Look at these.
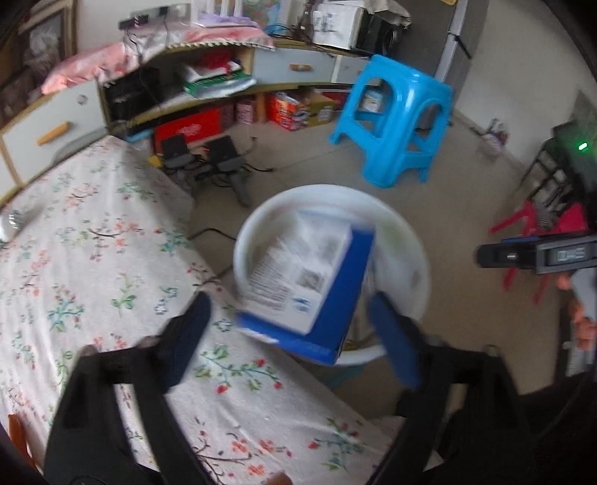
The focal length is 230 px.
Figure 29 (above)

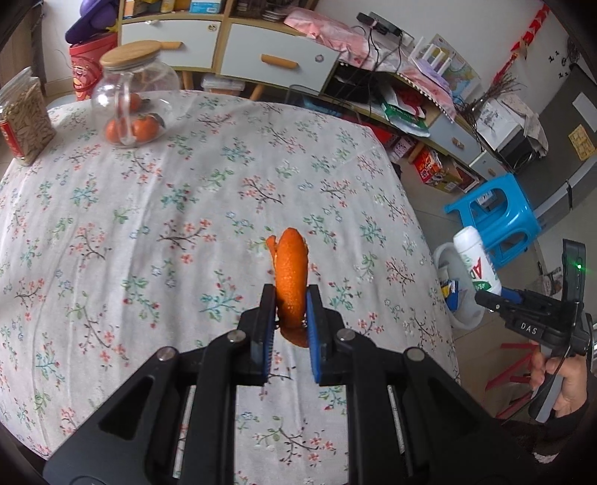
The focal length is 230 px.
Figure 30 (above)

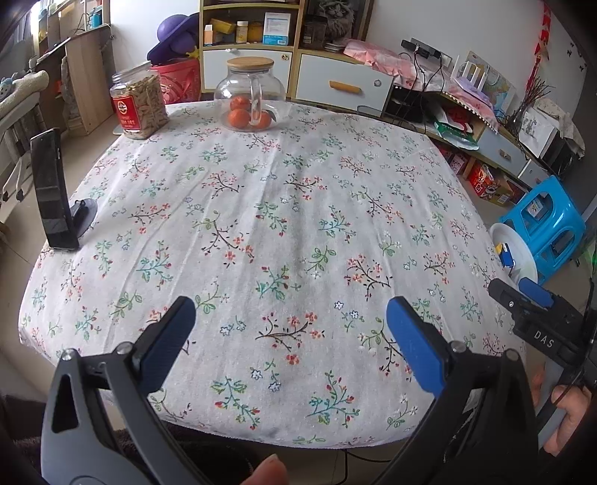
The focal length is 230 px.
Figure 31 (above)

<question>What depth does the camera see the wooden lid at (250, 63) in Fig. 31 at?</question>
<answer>30.2 cm</answer>
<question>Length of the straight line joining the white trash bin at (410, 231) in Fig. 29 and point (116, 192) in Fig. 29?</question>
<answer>32.6 cm</answer>
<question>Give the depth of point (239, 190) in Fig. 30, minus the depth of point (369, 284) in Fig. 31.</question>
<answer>3.6 cm</answer>
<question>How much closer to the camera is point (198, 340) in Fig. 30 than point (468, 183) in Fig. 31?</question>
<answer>83.8 cm</answer>
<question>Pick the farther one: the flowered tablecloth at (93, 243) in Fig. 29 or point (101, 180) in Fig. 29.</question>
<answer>point (101, 180) in Fig. 29</answer>
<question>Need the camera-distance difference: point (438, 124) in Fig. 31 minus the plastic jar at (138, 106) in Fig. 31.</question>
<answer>51.3 cm</answer>
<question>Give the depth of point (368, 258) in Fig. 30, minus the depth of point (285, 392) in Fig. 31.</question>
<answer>12.6 cm</answer>
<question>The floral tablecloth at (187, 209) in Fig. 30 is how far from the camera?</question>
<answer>23.4 cm</answer>
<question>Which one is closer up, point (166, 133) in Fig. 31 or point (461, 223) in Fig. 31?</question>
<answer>point (461, 223) in Fig. 31</answer>
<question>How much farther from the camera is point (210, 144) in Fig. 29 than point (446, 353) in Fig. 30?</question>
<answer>34.4 cm</answer>
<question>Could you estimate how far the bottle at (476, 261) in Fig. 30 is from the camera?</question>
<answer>20.4 cm</answer>
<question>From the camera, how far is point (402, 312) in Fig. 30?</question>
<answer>26.2 cm</answer>
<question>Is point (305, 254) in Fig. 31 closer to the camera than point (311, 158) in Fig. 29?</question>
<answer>yes</answer>
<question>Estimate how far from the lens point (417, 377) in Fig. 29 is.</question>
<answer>6.1 cm</answer>
